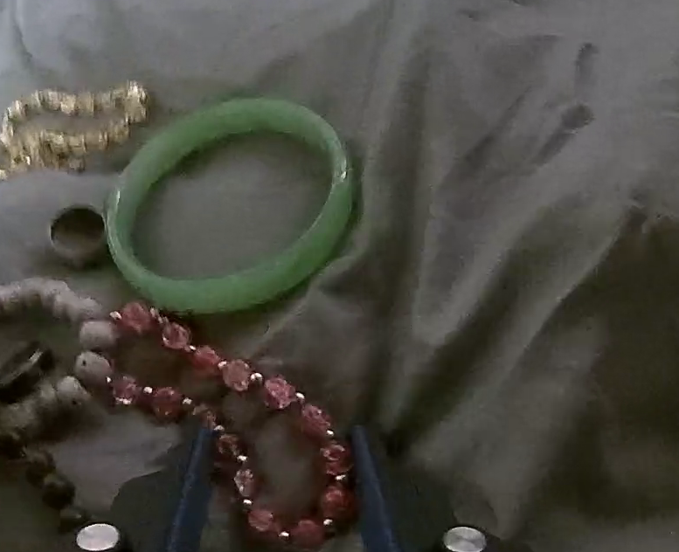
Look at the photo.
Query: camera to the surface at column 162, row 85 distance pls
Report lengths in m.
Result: The camera is 0.187 meters from the surface at column 162, row 85.
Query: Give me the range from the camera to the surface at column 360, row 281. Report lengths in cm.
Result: It's 13.2 centimeters away.
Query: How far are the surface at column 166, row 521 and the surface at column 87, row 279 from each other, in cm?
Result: ~8.8 centimeters
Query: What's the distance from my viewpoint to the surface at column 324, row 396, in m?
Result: Looks like 0.116 meters.
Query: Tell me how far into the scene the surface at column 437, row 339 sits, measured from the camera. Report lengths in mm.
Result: It's about 115 millimeters away.
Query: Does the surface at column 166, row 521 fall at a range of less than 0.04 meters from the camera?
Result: no
